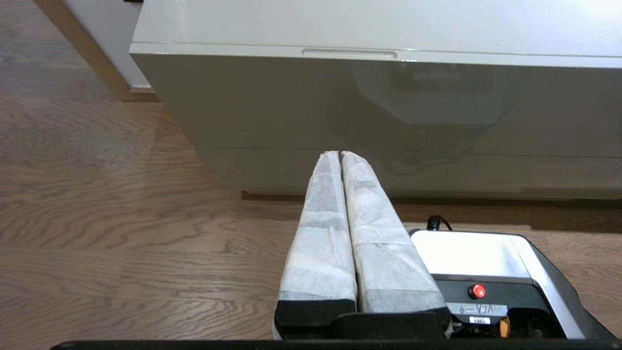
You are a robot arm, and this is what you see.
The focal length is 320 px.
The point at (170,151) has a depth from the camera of 98.9cm.
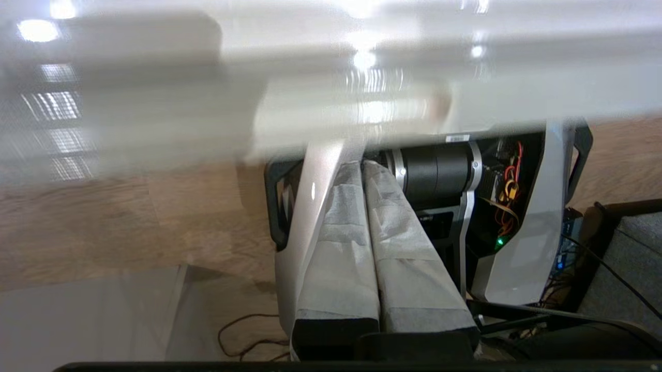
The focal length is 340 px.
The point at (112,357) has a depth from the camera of 57.8cm.
